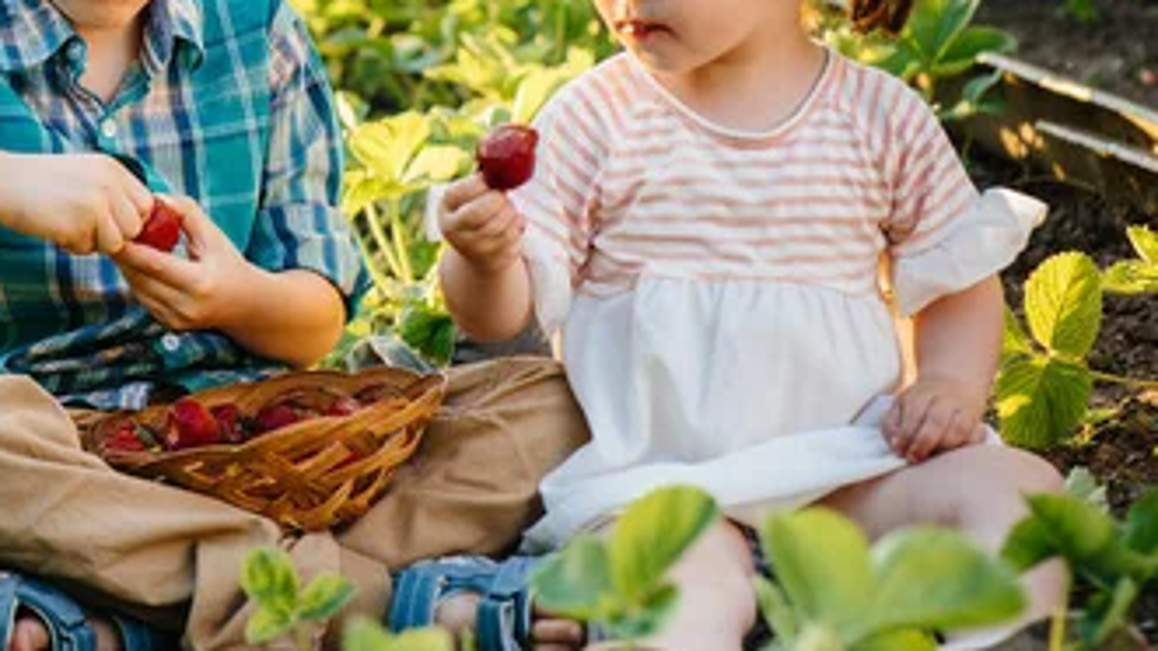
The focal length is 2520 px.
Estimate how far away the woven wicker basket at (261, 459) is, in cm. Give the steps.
Edges: (78, 425), (441, 409)
Physical size ≈ 32.0 cm
Size in pixels = √((441 - 78)² + (425 - 409)²) = 363 px
Depth = focal length · physical size / size in pixels = 2520 · 32.0 / 363 = 222.1 cm
